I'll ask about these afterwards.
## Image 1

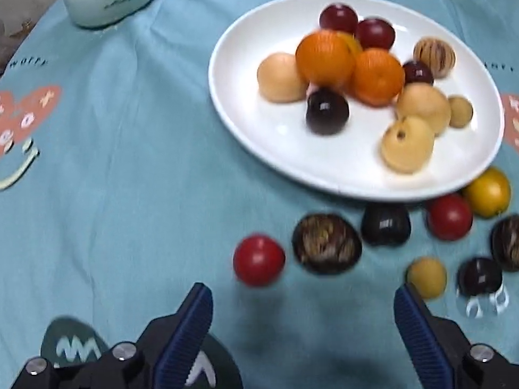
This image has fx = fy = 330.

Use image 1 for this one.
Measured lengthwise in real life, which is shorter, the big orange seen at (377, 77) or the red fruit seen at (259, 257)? The red fruit
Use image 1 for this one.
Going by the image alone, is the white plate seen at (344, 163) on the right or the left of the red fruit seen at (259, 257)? Right
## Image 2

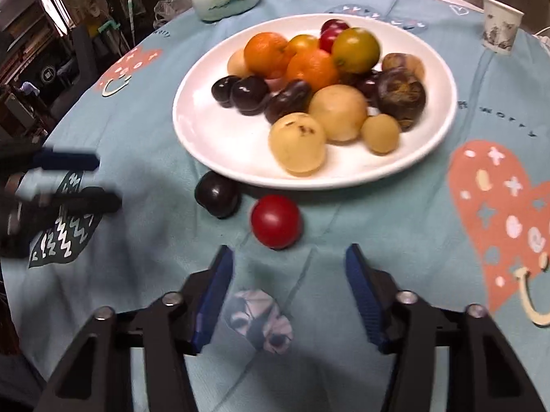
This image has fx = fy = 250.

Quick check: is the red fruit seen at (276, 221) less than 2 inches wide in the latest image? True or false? True
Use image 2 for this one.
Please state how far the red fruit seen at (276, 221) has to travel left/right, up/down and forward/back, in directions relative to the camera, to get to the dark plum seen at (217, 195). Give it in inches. Left: 1.6 inches, then up: 0.6 inches, then forward: 0.8 inches
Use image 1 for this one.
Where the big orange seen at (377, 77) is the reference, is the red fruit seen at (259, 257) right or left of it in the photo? Left
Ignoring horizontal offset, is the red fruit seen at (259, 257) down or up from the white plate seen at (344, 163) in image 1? Down
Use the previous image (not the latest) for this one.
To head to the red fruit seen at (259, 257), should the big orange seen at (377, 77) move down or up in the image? Down
